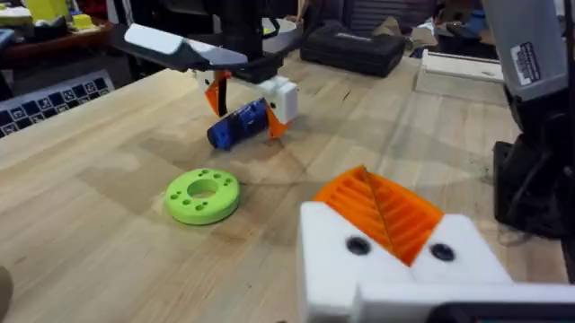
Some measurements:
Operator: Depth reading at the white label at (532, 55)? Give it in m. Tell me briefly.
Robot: About 0.330 m from the camera.
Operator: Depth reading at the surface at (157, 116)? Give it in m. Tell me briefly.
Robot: About 0.591 m from the camera.
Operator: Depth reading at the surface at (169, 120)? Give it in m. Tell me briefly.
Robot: About 0.577 m from the camera.
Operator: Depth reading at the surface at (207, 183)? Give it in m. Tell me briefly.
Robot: About 0.419 m from the camera.
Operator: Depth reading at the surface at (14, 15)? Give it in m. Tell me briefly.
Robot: About 1.299 m from the camera.
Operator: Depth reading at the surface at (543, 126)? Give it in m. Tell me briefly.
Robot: About 0.350 m from the camera.
